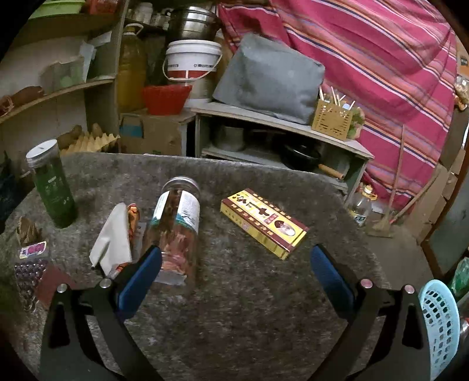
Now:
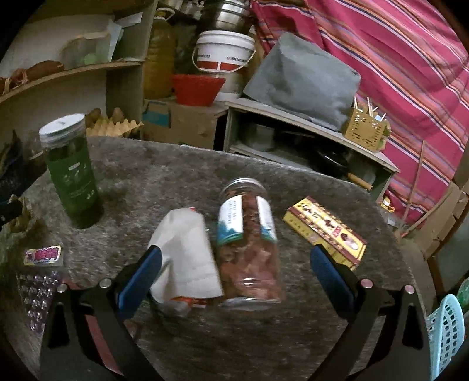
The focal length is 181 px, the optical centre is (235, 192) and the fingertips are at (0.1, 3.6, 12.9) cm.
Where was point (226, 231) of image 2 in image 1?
[152, 219]
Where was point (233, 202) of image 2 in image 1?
[162, 197]
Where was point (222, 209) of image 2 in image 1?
[157, 203]
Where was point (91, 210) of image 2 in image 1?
[68, 214]
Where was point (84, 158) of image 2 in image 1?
[59, 173]
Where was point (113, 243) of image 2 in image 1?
[83, 236]
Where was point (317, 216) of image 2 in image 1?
[252, 205]
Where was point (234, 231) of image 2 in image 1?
[156, 219]
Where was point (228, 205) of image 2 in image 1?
[159, 199]
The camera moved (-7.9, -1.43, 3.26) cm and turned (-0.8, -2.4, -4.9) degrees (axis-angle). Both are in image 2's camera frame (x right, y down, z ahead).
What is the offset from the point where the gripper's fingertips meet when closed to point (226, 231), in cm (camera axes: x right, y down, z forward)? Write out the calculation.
In image 1: (152, 219)
Lens distortion: too large to triangulate
Estimated depth ≈ 15.8 cm
Right of the camera = (x - centre x) · depth / focal length = (226 - 235) · 15.8 / 181 = -0.8 cm
Down from the camera = (y - centre y) · depth / focal length = (231 - 192) · 15.8 / 181 = 3.4 cm
Offset = (right, down, depth) - fingertips = (-0.8, 3.4, 15.8) - (0.1, 3.6, 12.9) = (-0.9, -0.2, 2.9) cm
Between the fingers? no
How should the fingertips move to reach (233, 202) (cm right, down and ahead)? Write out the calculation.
In image 1: (162, 197)
Lens distortion: too large to triangulate
Estimated depth ≈ 18.4 cm
Right of the camera = (x - centre x) · depth / focal length = (233 - 235) · 18.4 / 181 = -0.2 cm
Down from the camera = (y - centre y) · depth / focal length = (202 - 192) · 18.4 / 181 = 1.0 cm
Offset = (right, down, depth) - fingertips = (-0.2, 1.0, 18.4) - (0.1, 3.6, 12.9) = (-0.3, -2.6, 5.5) cm
Between the fingers? no
